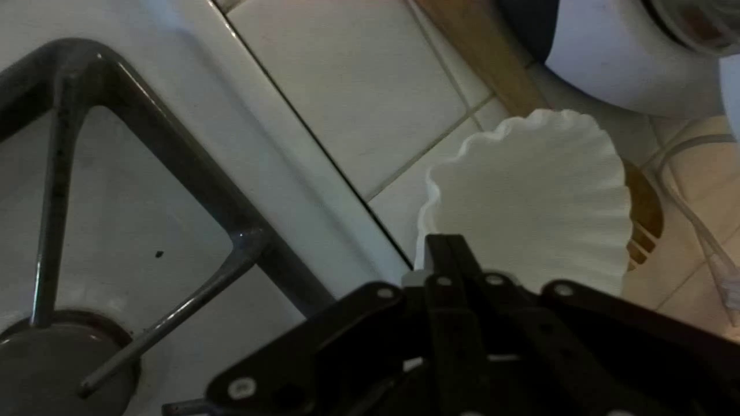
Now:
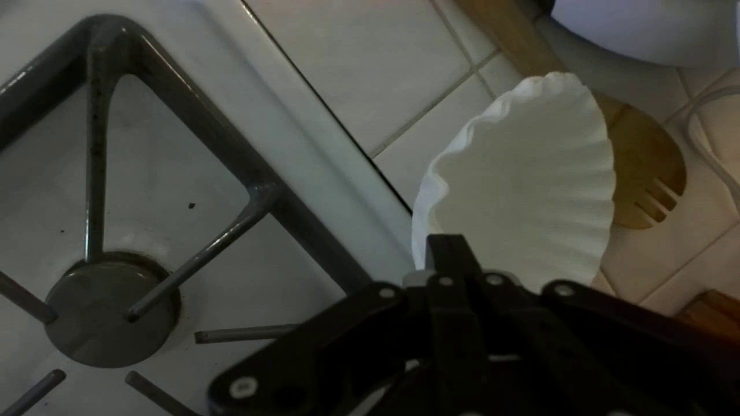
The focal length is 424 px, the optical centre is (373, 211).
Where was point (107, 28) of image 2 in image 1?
[79, 53]
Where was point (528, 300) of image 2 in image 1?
on the gripper
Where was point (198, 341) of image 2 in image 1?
[165, 414]
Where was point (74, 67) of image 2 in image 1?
[37, 94]
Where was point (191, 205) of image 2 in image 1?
[158, 254]
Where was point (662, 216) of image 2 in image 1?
[643, 258]
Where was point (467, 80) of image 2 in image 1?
[463, 123]
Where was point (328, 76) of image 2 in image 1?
[323, 114]
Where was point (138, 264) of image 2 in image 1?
[92, 325]
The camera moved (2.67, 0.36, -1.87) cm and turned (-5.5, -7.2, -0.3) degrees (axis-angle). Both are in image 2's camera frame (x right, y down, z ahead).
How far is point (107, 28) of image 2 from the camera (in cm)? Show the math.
Same point in image 1: (79, 53)
Lens distortion: small
Without the rotation = (79, 53) rotated by (5.5, 7.2, 0.3) degrees = (143, 17)
Parallax in x = 143 − 107 = 36 px
Pixels from centre = 143 − 373 = -230 px
Depth = (focal length × move right − pixels from centre × move ahead) ÷ parallax = (424 × 2.67 − (-230) × (-1.87)) ÷ 36 = (1132.08 − 430.1) ÷ 36 = 701.98 ÷ 36 = 19.5 cm
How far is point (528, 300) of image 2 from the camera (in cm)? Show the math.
Same point in image 1: it moves with the camera, so can't triangulate
Depth by eye ≈ 11.6 cm
